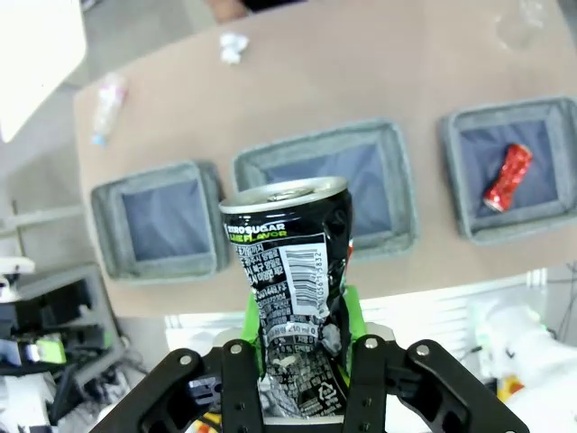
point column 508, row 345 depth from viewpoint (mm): 567
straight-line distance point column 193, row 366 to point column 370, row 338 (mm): 62
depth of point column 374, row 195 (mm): 581
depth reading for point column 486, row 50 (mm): 488
